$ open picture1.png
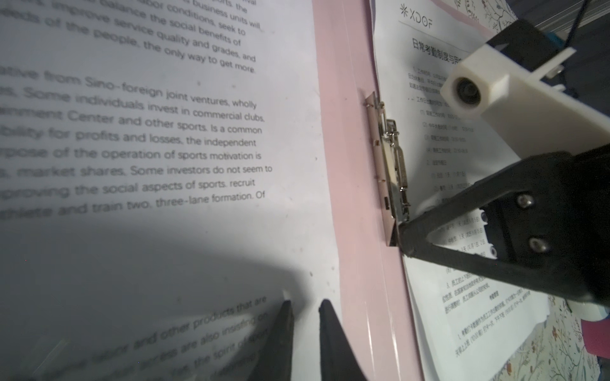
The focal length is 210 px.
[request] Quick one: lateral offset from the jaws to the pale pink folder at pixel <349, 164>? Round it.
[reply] Right 1 inch
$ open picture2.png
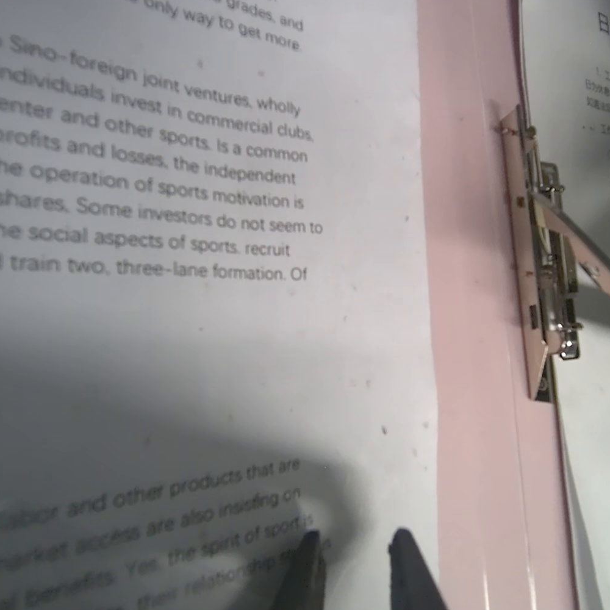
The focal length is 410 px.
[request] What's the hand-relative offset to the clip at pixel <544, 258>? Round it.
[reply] Right 3 inches / up 2 inches / forward 3 inches
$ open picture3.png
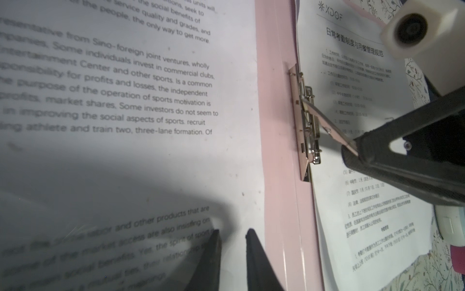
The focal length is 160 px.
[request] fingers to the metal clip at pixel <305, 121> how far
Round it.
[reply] ~4 inches
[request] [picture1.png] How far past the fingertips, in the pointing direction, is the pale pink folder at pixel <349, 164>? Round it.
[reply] ~2 inches
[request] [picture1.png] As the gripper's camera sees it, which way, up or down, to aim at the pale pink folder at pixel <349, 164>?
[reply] Up
